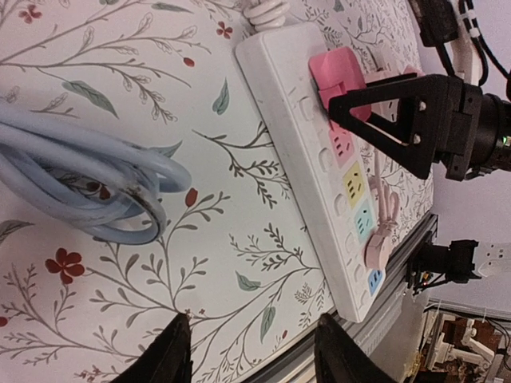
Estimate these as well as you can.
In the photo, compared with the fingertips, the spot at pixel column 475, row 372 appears lower.
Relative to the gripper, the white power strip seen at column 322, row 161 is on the right.
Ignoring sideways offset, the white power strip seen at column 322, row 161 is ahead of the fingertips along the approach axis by 12.4 cm.
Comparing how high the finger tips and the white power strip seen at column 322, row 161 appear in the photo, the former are lower.
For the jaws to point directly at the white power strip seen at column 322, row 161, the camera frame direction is up.
